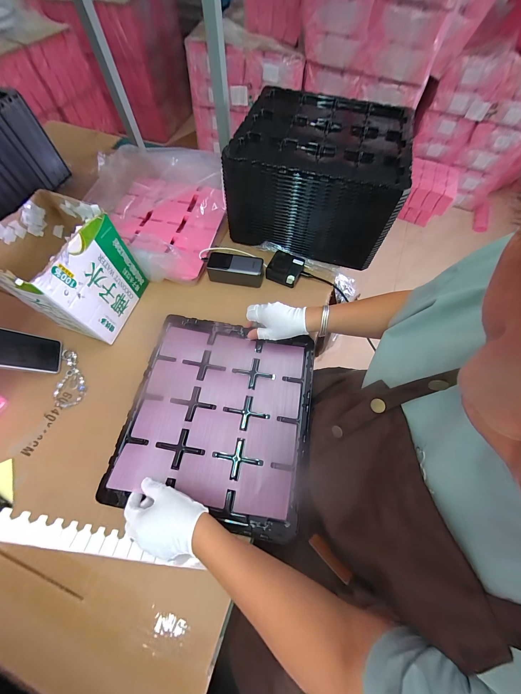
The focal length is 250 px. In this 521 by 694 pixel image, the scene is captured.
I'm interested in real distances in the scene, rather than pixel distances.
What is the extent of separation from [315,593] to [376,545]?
0.116 meters

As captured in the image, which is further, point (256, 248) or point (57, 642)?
point (256, 248)

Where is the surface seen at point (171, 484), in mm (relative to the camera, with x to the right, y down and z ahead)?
(-150, 233, 422)

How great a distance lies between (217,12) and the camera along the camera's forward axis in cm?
49.3

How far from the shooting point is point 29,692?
32.1cm

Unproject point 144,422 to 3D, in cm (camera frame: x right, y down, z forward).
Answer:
(-21.7, 14.3, 46.7)

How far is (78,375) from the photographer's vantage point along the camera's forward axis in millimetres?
512

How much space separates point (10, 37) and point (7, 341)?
75.25 inches

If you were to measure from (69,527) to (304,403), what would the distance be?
1.296 ft

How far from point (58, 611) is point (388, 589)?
18.12 inches

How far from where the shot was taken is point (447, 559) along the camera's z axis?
19.7 cm

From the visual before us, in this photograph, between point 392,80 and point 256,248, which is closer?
point 256,248

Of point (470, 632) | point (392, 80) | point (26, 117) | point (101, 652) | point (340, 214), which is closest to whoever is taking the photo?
point (470, 632)

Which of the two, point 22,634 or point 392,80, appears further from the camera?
point 392,80

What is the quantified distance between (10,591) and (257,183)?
826 mm

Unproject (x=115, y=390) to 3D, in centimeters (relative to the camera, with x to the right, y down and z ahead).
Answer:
(-29.0, 8.8, 49.9)

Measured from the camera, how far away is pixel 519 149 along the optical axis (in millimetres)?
1645

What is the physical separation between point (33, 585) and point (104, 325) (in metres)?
0.427

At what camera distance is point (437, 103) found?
5.336ft

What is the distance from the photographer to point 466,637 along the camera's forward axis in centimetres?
17.4

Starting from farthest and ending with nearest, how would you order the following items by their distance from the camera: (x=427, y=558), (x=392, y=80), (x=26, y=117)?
(x=392, y=80) > (x=26, y=117) > (x=427, y=558)

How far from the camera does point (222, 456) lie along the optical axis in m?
0.441

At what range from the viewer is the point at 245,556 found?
0.326 m
